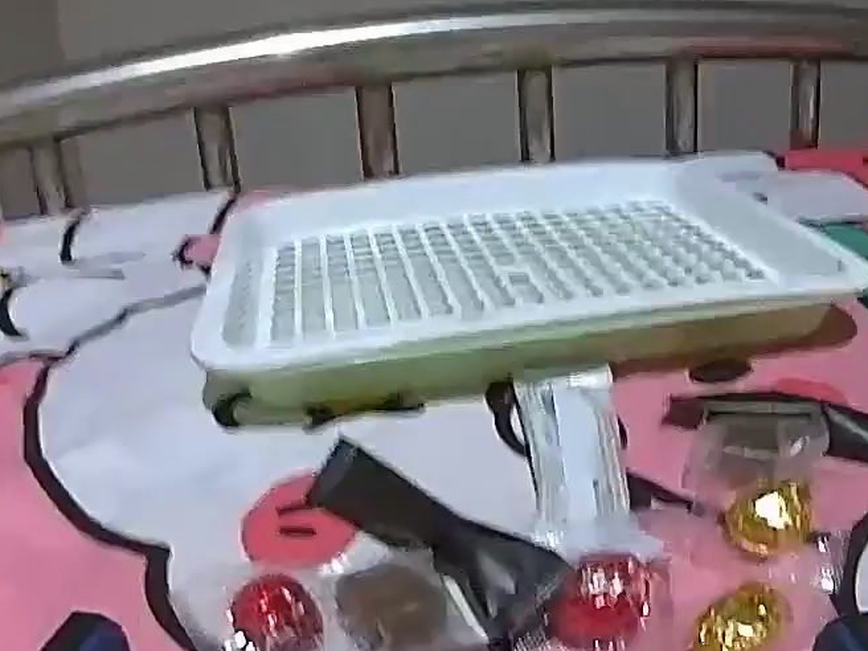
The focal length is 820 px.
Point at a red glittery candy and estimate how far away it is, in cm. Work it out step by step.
Pixel: (602, 604)
Opposite edges: (602, 553), (602, 643)
Size in pixels = 643 - 553 = 90 px
Actual size ≈ 2.5 cm
Depth = focal length · actual size / size in pixels = 820 · 2.5 / 90 = 22.8 cm
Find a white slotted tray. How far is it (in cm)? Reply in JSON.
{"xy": [449, 281], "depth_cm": 43.4}
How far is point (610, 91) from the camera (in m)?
1.664
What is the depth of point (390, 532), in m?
0.260
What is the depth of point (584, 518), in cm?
25.8
